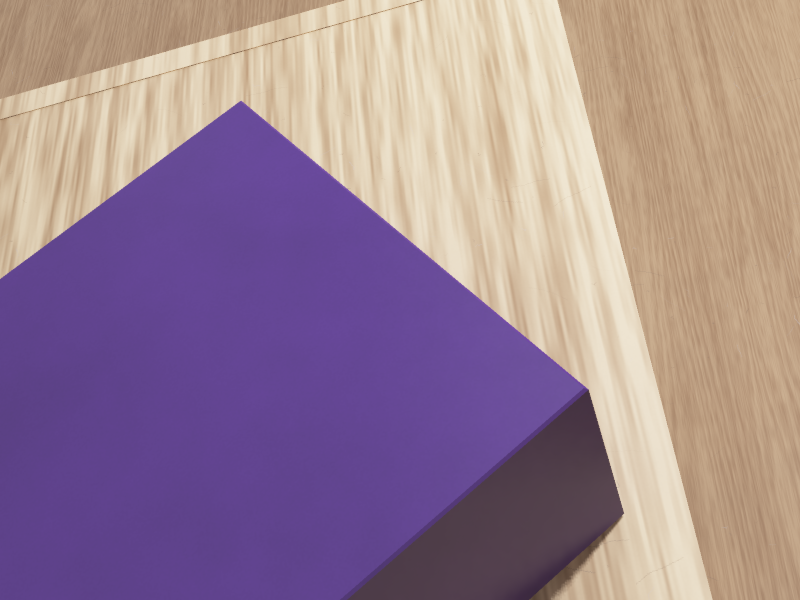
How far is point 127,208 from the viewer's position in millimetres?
383

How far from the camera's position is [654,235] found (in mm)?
824

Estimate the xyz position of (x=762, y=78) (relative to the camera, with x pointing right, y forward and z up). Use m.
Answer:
(0.273, 0.883, 0.167)

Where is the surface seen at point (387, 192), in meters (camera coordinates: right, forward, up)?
(-0.005, 0.455, 0.042)

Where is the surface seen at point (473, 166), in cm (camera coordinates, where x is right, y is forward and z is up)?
(2.8, 45.1, 5.1)

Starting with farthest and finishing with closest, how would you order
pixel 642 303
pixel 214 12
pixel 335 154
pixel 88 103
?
pixel 214 12
pixel 642 303
pixel 88 103
pixel 335 154

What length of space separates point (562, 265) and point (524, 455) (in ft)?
0.428

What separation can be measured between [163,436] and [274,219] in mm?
78

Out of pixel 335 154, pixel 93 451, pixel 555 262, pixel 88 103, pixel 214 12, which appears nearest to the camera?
pixel 93 451

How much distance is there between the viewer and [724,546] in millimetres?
677

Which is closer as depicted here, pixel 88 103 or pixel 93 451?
pixel 93 451

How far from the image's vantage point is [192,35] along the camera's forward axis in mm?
1117

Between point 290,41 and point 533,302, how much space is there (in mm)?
196

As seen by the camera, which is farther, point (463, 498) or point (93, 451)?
point (93, 451)

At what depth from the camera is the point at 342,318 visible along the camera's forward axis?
0.330 meters

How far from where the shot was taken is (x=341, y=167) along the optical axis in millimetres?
471

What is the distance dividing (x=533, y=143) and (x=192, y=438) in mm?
195

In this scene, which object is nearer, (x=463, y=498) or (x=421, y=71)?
(x=463, y=498)

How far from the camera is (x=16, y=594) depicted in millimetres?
305

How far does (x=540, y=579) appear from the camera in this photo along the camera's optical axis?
13.29 inches

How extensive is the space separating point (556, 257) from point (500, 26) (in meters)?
0.130

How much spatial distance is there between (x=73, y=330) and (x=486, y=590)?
5.75 inches

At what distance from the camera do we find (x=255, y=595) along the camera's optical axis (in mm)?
286
